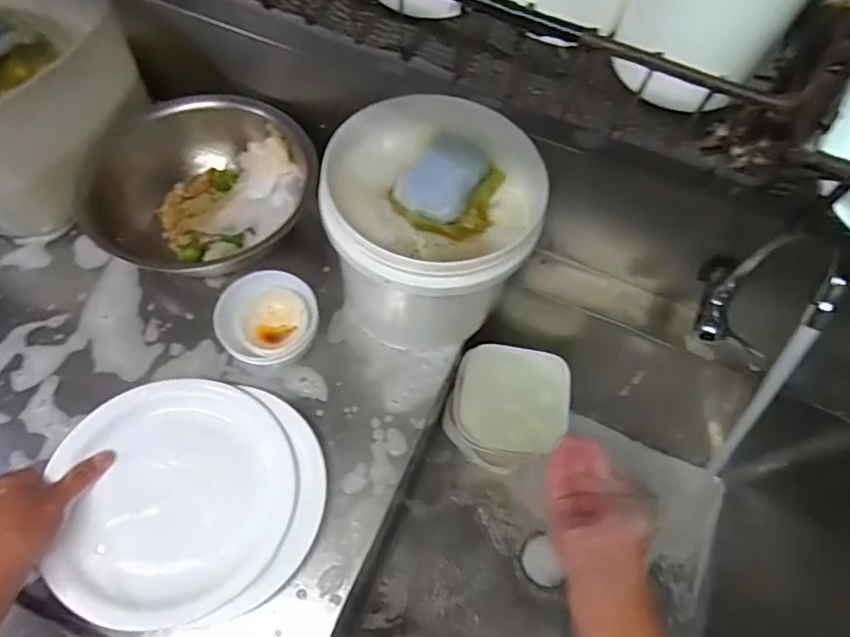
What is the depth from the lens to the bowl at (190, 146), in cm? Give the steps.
Edge pixels: (77, 185), (314, 185)
Actual size parallel to the image plane ≈ 29.5 cm
Size in the image = 314 - 77 = 237 px
Focal length ≈ 550 px
Depth = focal length · actual size / size in the image = 550 · 29.5 / 237 = 68.5 cm
